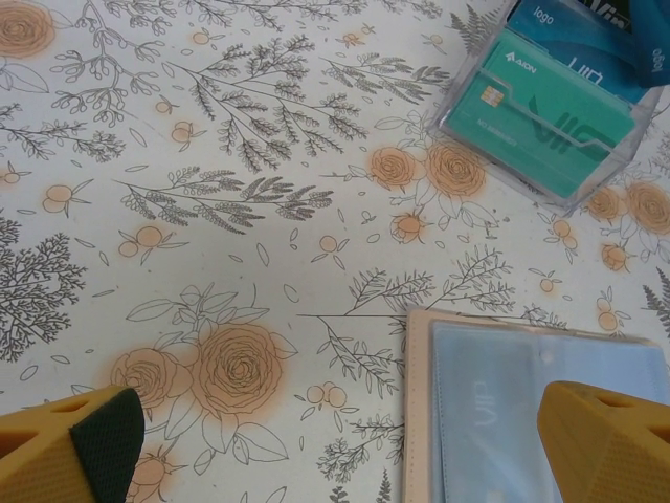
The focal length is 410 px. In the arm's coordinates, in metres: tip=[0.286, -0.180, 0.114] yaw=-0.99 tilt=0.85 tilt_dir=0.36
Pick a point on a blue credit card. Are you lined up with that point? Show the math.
Blue credit card: at (571, 31)
Going straight down, the gripper lands at: (285, 412)
Gap right in the image ≈ 0.149 m
Gap up in the image ≈ 0.200 m
Image right, in the arm's axes = (cos(yaw), sin(yaw)) = (cos(-0.99), sin(-0.99)) = (0.549, -0.836)
Image up, in the arm's axes = (-sin(yaw), cos(yaw)) = (0.836, 0.549)
Move = gap right × image right + gap up × image up = 0.149 × (0.549, -0.836) + 0.200 × (0.836, 0.549) = (0.249, -0.015) m
New position = tip + move = (0.286, -0.180) + (0.249, -0.015) = (0.535, -0.195) m
Length of the move = √(0.249² + (-0.015)²) = 0.249 m
Lined up (within 0.02 m)? 0.249 ≥ 0.02, so no
